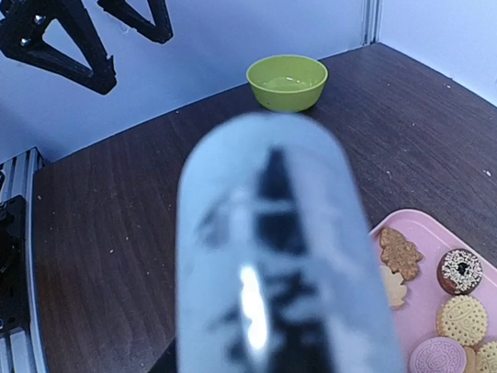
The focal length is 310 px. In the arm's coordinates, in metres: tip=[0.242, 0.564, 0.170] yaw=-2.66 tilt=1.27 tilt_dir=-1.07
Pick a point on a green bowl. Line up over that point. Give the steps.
Green bowl: at (288, 83)
Spot straight below the gripper: below the image
Gap right in the image ≈ 0.029 m
Gap up in the image ≈ 0.397 m
Image right, in the arm's axes = (cos(yaw), sin(yaw)) = (cos(-2.66), sin(-2.66)) = (-0.886, -0.463)
Image up, in the arm's axes = (-sin(yaw), cos(yaw)) = (0.463, -0.886)
Move = gap right × image right + gap up × image up = 0.029 × (-0.886, -0.463) + 0.397 × (0.463, -0.886) = (0.158, -0.365) m
Target = tip + move = (0.242, 0.564) + (0.158, -0.365) = (0.400, 0.199) m
Length of the move = √(0.158² + (-0.365)²) = 0.398 m
Lined up before moving (within 0.02 m)? 0.398 ≥ 0.02, so no
